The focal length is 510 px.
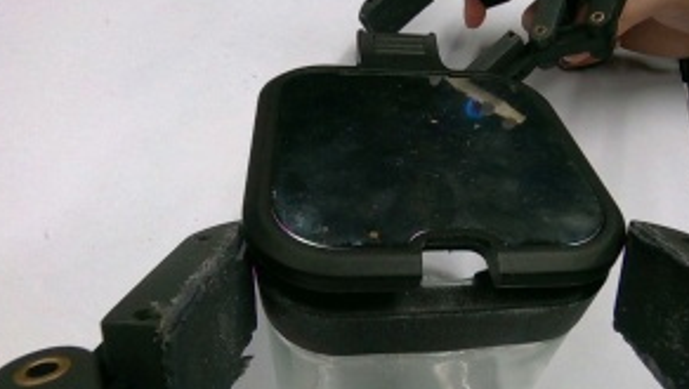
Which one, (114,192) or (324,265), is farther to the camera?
(114,192)

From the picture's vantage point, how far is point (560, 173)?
0.309ft

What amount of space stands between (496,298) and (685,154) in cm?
21.7

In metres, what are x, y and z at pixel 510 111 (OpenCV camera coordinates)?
(0.039, -0.019, 0.117)

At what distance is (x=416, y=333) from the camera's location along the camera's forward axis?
0.10 m

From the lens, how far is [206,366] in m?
0.08

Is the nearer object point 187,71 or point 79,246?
point 79,246

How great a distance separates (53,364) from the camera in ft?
0.22

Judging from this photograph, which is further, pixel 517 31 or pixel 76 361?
pixel 517 31

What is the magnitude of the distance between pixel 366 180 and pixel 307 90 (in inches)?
1.49

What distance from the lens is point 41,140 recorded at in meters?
0.25

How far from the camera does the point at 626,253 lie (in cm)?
9.0

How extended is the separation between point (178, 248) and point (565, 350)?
0.481 ft

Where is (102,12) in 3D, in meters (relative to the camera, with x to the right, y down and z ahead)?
(-0.150, -0.113, 0.341)

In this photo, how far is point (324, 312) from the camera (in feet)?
0.32

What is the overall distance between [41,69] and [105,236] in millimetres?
136

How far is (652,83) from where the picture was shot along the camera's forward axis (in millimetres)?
294

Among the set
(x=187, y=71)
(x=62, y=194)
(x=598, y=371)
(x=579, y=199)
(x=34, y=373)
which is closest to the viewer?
(x=34, y=373)

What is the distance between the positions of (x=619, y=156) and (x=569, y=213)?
0.19 metres

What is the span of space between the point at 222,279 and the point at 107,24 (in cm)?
30.1

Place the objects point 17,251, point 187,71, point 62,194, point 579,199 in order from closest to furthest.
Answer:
point 579,199 → point 17,251 → point 62,194 → point 187,71

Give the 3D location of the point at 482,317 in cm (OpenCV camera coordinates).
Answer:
(2.7, 2.4, 9.7)

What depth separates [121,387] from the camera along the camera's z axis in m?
0.07
